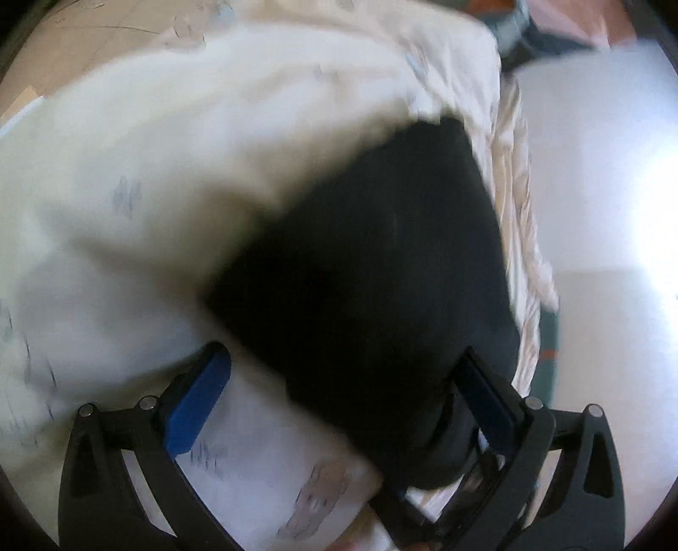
Of pixel (158, 206) and pixel (245, 165), the more distant from the viewpoint is pixel (245, 165).
The depth of the bed at (126, 203) is 2.4 inches.
Of pixel (549, 307) and pixel (277, 378), the one in front from the camera's view is pixel (277, 378).
From pixel (158, 206) to the bed at (126, 203) it is 0.5 inches.
Of the two, pixel (304, 173) and pixel (229, 82), the one nearest the camera is pixel (229, 82).
Pixel (362, 494) lies at roughly 6.1 inches from the camera.
